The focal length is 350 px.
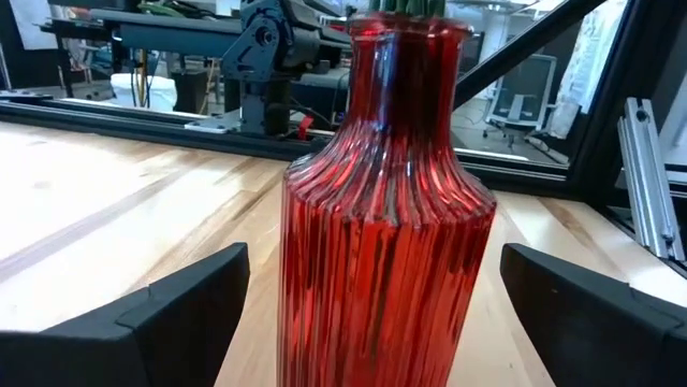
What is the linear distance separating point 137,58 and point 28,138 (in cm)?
56.3

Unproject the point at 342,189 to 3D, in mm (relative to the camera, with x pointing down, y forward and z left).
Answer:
(-2, 77, 1)

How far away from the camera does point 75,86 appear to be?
3.810 meters

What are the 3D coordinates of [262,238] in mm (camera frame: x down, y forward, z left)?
(27, 229, 55)

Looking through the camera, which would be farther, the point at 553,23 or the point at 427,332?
the point at 553,23

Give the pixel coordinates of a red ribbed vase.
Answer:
[388,225]

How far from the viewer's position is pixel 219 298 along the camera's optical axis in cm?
8.6

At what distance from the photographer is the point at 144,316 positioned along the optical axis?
6.2cm

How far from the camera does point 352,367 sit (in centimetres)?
8.7

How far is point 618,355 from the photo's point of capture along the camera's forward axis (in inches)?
2.62

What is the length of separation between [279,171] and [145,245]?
0.165m

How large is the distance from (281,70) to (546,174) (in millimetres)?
305

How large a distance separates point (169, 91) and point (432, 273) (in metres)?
3.115

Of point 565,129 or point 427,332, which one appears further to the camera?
point 565,129

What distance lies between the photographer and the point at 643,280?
227mm

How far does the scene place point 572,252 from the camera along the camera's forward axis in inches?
10.01

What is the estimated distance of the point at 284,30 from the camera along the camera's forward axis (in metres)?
0.337
